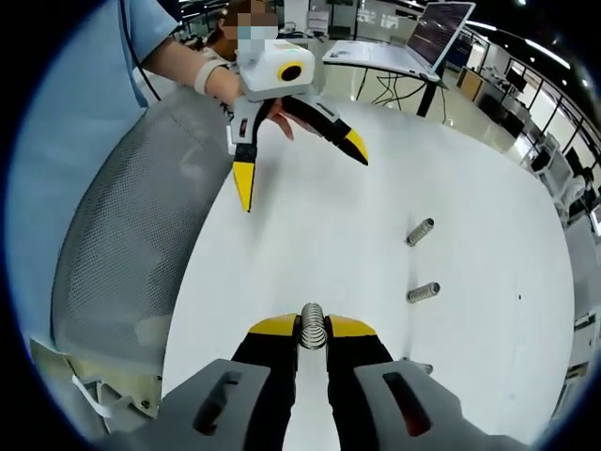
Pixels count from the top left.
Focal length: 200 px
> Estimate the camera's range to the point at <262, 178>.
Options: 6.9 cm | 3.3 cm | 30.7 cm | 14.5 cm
30.7 cm
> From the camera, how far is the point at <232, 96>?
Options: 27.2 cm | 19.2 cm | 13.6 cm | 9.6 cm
19.2 cm
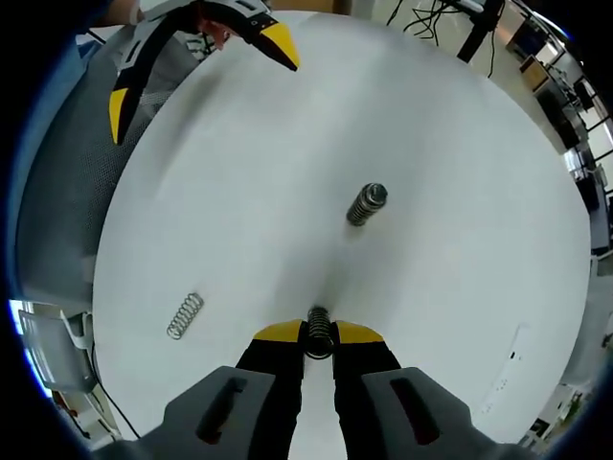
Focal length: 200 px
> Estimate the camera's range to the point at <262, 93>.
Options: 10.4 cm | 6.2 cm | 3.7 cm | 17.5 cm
17.5 cm
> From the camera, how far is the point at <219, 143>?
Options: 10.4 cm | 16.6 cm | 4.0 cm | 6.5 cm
16.6 cm
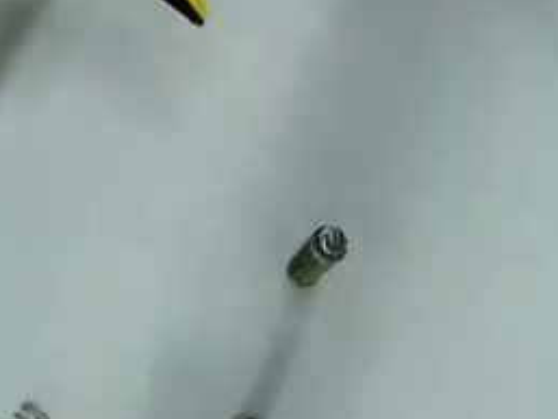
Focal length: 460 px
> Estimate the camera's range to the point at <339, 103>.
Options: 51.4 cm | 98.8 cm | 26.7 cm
26.7 cm
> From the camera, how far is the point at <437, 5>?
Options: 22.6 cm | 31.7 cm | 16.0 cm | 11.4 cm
31.7 cm
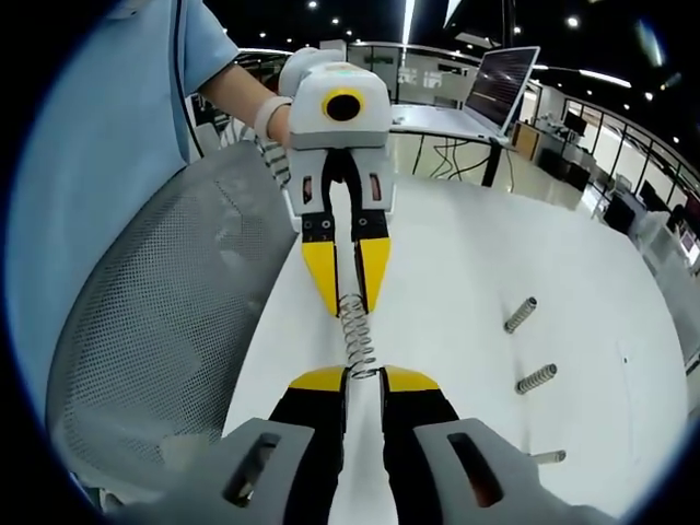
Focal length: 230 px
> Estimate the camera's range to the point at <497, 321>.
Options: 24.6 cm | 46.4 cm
24.6 cm
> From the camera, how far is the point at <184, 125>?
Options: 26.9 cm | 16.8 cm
16.8 cm
